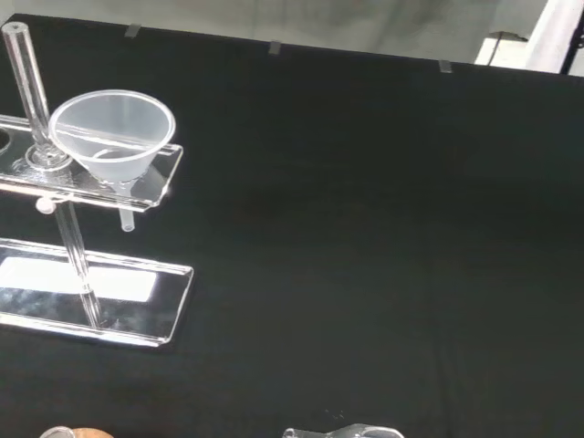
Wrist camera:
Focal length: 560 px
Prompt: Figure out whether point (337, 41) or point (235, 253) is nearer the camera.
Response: point (235, 253)

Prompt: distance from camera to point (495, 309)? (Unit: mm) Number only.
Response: 601

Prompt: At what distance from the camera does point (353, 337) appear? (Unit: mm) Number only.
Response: 559

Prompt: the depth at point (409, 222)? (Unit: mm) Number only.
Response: 686

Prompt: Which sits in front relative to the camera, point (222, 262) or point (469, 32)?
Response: point (222, 262)

